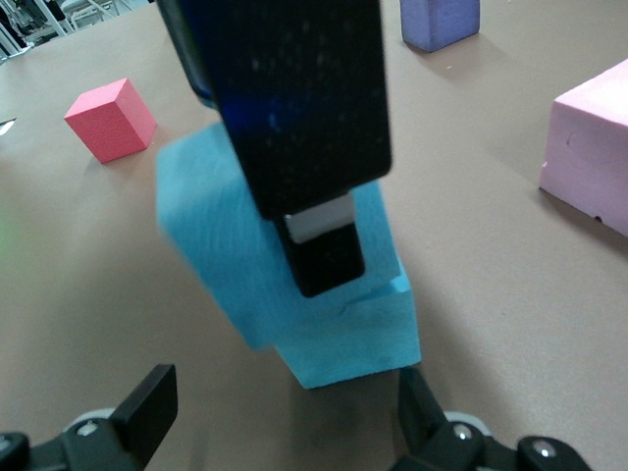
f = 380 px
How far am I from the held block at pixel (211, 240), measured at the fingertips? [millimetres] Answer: 86 mm
